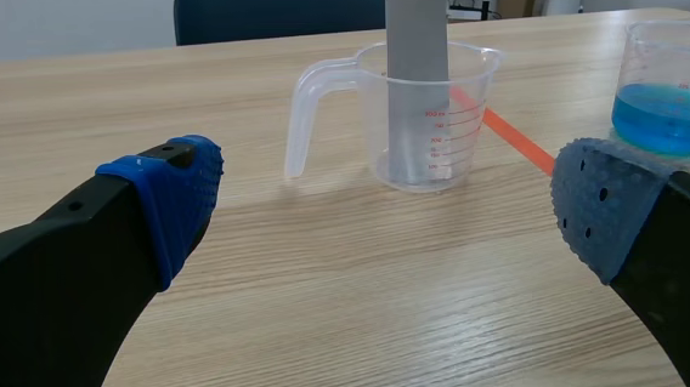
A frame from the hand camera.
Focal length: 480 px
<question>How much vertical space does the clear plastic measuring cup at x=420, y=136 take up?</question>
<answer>It stands 8.8 cm high.</answer>
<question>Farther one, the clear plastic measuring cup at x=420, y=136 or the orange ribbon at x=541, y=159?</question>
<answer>I think the orange ribbon.</answer>
